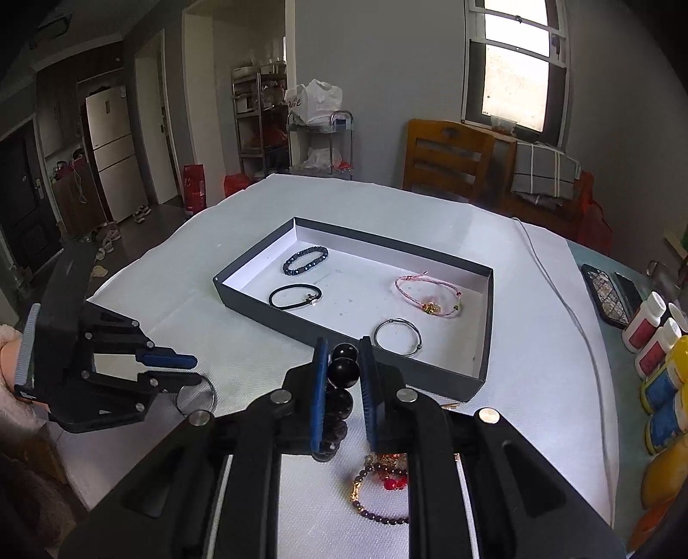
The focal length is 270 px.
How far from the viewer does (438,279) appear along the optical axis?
33.4cm

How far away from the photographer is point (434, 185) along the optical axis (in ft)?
3.704

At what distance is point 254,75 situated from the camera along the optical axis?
1743 mm

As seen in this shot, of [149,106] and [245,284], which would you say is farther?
[149,106]

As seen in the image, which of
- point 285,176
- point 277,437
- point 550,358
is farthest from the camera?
point 285,176

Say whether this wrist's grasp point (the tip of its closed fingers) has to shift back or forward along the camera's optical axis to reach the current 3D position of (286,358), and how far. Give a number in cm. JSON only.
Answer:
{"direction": "forward", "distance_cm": 12.0}

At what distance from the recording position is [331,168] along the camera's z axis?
3.843ft

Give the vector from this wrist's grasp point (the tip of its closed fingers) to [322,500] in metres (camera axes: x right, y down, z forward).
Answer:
(-0.015, 0.124, 0.016)

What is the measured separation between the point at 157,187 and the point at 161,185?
60 mm

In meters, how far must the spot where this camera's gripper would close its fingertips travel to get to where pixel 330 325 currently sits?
0.150

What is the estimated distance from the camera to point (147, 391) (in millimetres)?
153

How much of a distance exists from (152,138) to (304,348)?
341.8 centimetres

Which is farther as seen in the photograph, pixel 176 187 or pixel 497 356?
pixel 176 187

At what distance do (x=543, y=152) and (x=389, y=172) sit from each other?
2.603 ft

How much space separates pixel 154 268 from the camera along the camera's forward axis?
0.369 meters

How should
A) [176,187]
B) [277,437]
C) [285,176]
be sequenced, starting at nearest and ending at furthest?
1. [277,437]
2. [285,176]
3. [176,187]

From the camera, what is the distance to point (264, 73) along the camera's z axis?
1798 mm

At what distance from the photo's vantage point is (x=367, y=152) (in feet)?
4.156

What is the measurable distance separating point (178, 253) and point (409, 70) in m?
1.220

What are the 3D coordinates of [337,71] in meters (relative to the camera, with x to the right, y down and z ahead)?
(-0.017, -1.083, 1.038)

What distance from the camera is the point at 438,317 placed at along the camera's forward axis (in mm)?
284

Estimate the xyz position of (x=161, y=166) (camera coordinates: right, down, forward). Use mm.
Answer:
(-2188, -1415, 2458)

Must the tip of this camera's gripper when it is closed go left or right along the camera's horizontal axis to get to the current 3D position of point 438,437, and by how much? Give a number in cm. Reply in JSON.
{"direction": "right", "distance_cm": 2.3}

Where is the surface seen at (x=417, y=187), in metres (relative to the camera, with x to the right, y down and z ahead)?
(0.382, -0.473, 1.223)

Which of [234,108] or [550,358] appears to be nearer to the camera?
[550,358]

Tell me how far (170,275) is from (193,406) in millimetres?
239

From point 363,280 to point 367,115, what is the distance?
1.154 meters
